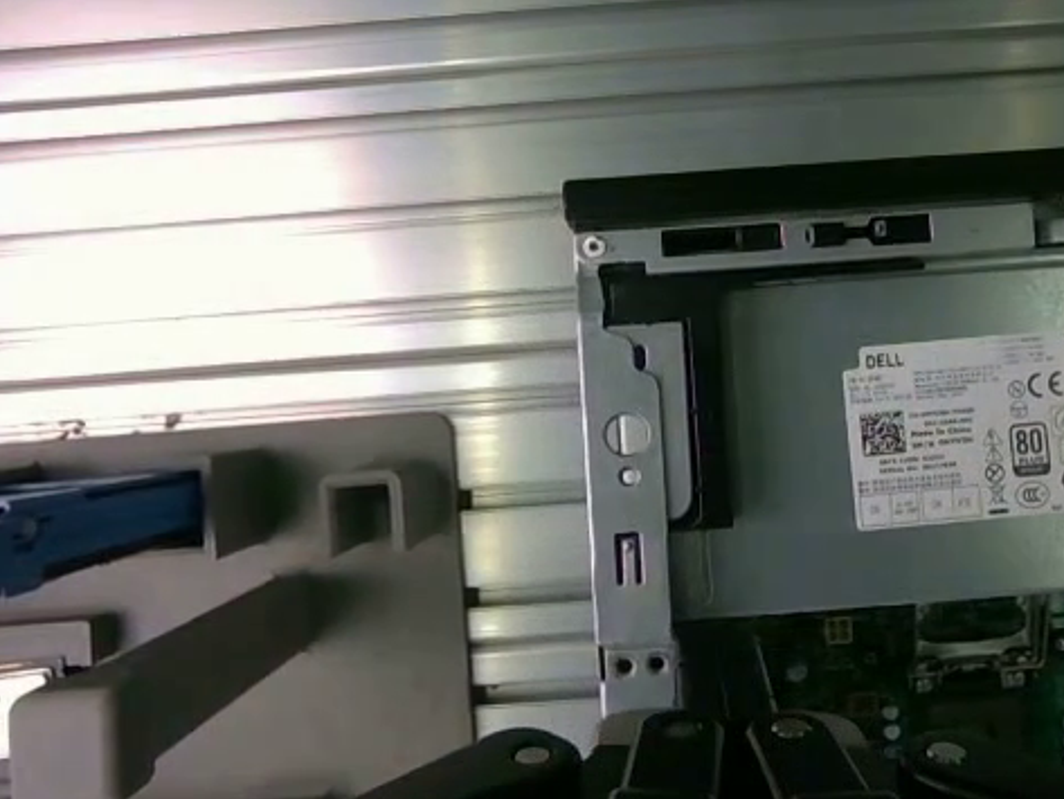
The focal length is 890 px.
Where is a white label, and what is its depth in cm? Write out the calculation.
Position in the image: (1038, 424)
Edges: (1004, 336), (1021, 513)
Apparent span = sqrt((1021 - 1004)**2 + (513 - 336)**2) = 178 px
True span ~ 4.1 cm
Depth = focal length * true span / apparent span = 890 * 4.1 / 178 = 20.5 cm
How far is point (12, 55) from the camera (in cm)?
37.5
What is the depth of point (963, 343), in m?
0.208
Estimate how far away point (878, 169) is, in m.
0.200
